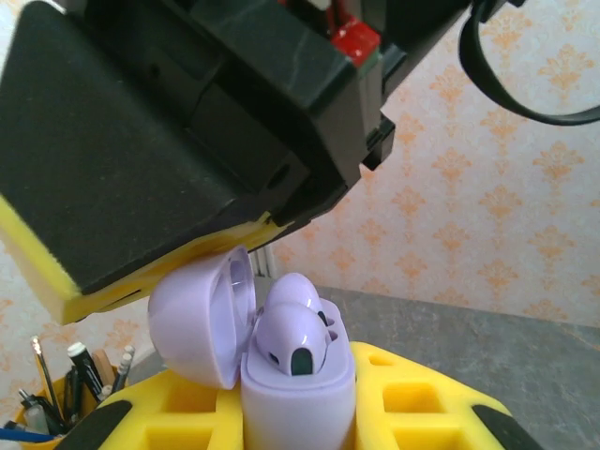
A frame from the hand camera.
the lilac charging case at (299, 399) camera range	5.5 cm
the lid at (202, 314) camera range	5.8 cm
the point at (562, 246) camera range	54.2 cm
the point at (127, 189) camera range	6.3 cm
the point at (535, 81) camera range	48.7 cm
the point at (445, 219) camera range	62.0 cm
